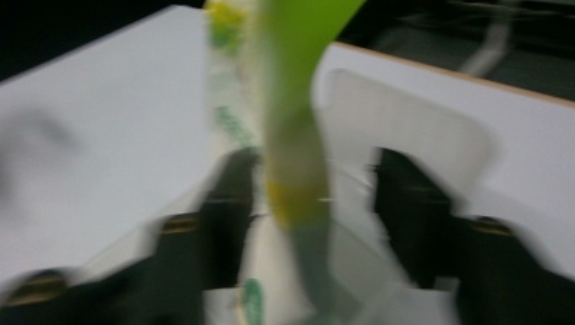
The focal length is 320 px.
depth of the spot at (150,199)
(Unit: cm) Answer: Along the camera's viewing axis, the spot at (150,199) is 29.4 cm out.
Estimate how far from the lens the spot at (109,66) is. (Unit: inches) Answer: Looking through the camera, the spot at (109,66) is about 20.4 in away.
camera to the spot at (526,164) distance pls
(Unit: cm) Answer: Seen from the camera, the spot at (526,164) lies at a depth of 25.8 cm.
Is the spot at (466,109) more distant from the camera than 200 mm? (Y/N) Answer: Y
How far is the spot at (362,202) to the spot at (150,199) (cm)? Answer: The 3D distance between the spot at (362,202) and the spot at (150,199) comes to 19.3 cm.
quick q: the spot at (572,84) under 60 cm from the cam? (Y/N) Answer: N
